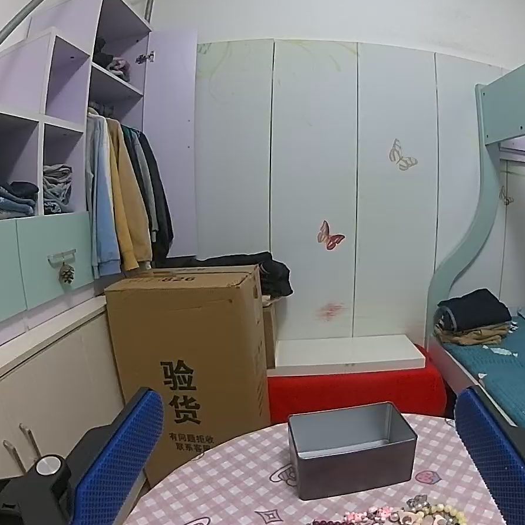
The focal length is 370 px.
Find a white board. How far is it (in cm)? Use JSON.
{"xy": [315, 75], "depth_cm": 151.9}
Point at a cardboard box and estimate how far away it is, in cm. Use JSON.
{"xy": [187, 330], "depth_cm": 99.1}
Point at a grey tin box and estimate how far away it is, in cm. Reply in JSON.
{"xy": [357, 458], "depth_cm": 37.8}
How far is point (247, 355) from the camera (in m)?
1.04
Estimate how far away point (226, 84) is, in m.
1.51
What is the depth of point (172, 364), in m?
1.02
